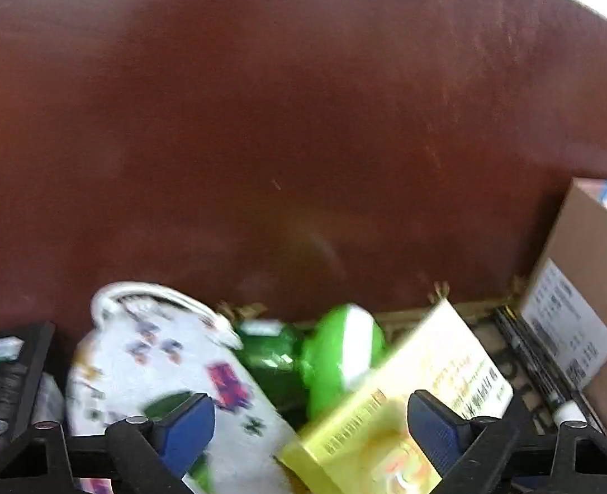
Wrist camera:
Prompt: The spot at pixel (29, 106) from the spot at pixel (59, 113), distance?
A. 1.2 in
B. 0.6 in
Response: B

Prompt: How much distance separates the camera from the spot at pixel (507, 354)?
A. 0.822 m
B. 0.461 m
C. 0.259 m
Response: C

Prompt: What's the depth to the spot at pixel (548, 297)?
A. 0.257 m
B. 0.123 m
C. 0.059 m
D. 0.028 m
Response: A

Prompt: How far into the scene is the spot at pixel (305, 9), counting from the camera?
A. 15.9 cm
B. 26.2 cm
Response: A

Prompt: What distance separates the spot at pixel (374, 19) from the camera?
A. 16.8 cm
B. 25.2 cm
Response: A

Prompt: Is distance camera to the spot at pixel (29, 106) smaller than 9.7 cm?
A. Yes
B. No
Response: B

